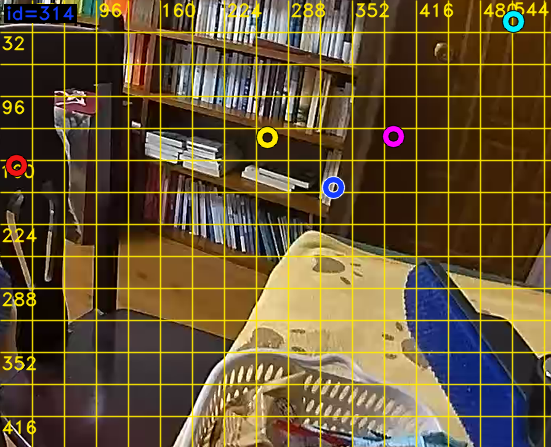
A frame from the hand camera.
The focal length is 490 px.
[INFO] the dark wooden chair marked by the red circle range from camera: 0.61 m
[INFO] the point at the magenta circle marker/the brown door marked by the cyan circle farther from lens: the point at the magenta circle marker
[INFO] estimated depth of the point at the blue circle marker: 1.78 m
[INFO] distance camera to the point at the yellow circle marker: 1.93 m
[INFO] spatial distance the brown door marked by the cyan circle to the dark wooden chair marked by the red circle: 1.67 m
